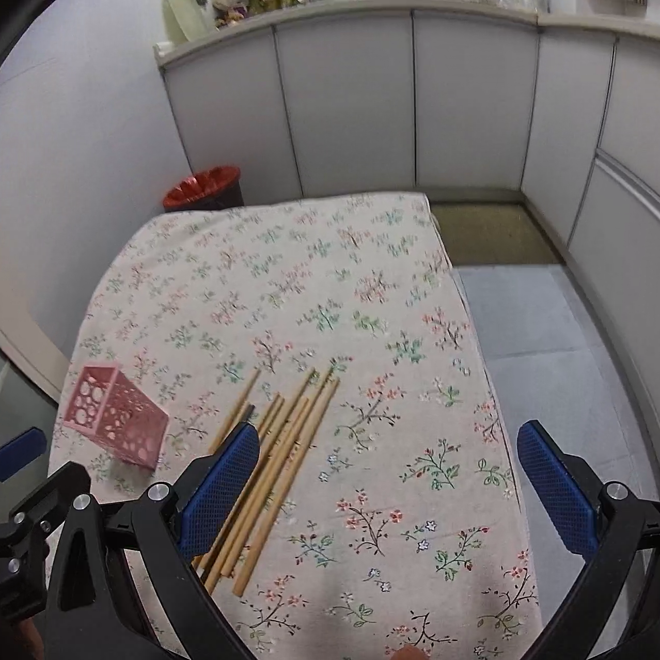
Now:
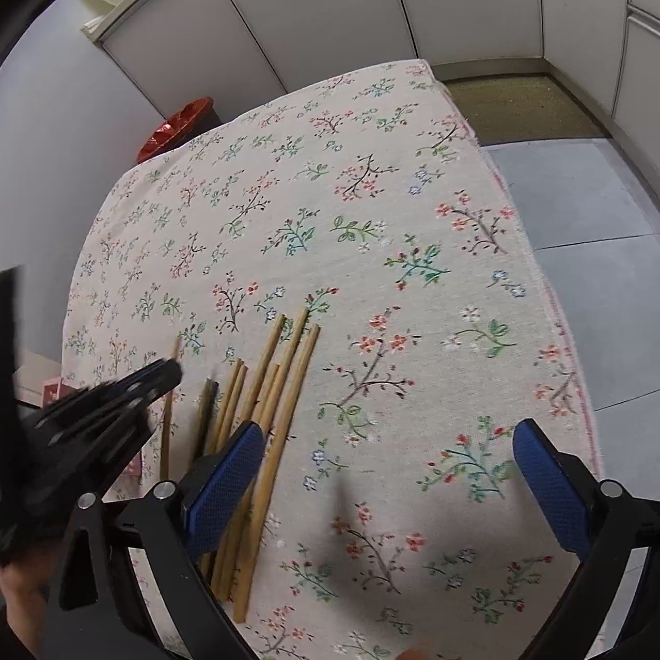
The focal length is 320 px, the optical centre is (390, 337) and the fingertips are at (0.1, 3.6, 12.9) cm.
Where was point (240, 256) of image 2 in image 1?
[279, 322]
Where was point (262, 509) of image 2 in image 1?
[281, 496]
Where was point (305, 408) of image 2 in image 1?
[325, 428]
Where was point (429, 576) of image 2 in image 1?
[405, 541]
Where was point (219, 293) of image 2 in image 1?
[259, 344]
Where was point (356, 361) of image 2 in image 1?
[363, 402]
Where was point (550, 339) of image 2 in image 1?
[484, 399]
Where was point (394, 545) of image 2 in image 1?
[381, 518]
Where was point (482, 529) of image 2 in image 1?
[440, 507]
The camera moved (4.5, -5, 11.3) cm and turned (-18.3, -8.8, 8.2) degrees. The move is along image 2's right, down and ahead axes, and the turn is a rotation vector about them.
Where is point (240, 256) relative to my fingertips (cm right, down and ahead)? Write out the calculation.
Match in image 1: (279, 322)
Lens distortion: too large to triangulate
Depth by eye ≈ 25.5 cm
Right of the camera ≈ -13.2 cm
Down from the camera ≈ -7.2 cm
From the fingertips = (right, down, depth) - fingertips = (-13.2, -7.2, 25.5) - (0.1, 3.6, 12.9) = (-13.3, -10.8, 12.6) cm
Between the fingers? no
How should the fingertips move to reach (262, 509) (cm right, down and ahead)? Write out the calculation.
Match in image 1: (281, 496)
Lens distortion: noticeable, but triangulation still works here
With the camera's turn undone = (281, 496) rotated by (18.3, 8.8, -8.2) degrees = (355, 388)
Parallax in y = 388 - 509 = -121 px
Pixels from centre = 388 - 337 = 51 px
Depth = (focal length × move down - pixels from centre × move ahead) / parallax = (320 × (-5) - 51 × 11.3) / (-121) = (-1600 - 576.3) / (-121) = -2176.3 / (-121) = 18.0 cm
Right of the camera ≈ -8.6 cm
Down from the camera ≈ 11.7 cm
From the fingertips = (right, down, depth) - fingertips = (-8.6, 11.7, 18.0) - (0.1, 3.6, 12.9) = (-8.7, 8.1, 5.1) cm
Between the fingers? no
